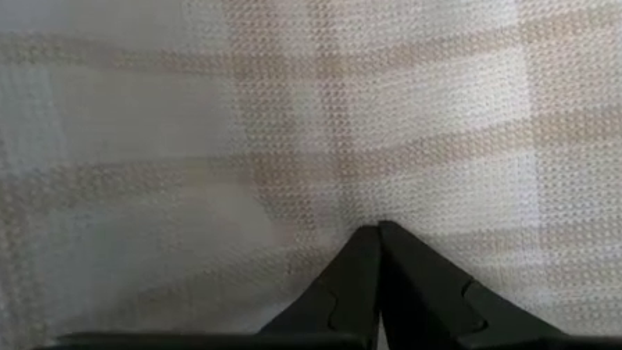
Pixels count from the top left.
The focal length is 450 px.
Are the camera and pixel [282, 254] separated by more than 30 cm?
Nope.
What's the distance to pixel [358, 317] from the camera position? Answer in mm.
Depth: 61 mm.
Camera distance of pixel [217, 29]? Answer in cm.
It's 10.6 cm away.
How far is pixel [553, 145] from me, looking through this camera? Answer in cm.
Looks like 10.6 cm.
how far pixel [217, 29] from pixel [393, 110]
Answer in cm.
Around 4.6 cm.
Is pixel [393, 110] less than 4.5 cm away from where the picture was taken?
Nope.
